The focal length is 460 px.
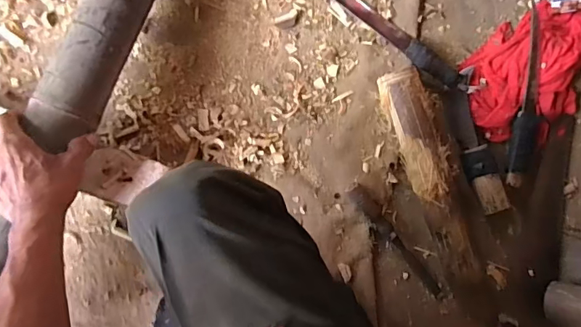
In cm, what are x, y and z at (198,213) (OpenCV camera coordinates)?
(-8.0, 4.5, 42.2)

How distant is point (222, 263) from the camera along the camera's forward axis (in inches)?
16.51

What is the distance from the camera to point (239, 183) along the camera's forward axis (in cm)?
46.3

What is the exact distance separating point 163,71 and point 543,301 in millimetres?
701

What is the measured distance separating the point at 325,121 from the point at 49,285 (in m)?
0.428

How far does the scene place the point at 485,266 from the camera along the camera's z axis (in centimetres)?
73.4

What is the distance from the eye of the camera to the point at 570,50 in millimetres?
705

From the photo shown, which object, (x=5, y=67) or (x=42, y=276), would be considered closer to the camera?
(x=42, y=276)

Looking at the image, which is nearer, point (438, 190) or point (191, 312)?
point (191, 312)

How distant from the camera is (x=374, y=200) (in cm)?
72.6

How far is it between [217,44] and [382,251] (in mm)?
416

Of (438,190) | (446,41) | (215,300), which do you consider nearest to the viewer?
(215,300)

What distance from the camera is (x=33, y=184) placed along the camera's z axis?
53.6 cm

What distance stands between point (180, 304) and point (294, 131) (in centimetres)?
35.8

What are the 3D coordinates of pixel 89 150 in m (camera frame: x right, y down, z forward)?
(-0.241, -0.015, 0.597)

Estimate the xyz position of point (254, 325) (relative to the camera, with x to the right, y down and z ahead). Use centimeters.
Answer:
(-3.2, 15.0, 42.3)

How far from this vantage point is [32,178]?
1.768 feet

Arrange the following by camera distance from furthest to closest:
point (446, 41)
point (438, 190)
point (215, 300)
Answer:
point (446, 41) → point (438, 190) → point (215, 300)

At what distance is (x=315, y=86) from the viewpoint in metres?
0.730

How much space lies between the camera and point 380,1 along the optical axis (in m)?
0.733

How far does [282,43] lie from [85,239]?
1.358 feet

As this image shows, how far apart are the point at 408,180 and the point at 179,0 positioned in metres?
0.448

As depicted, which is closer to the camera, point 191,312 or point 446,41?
point 191,312
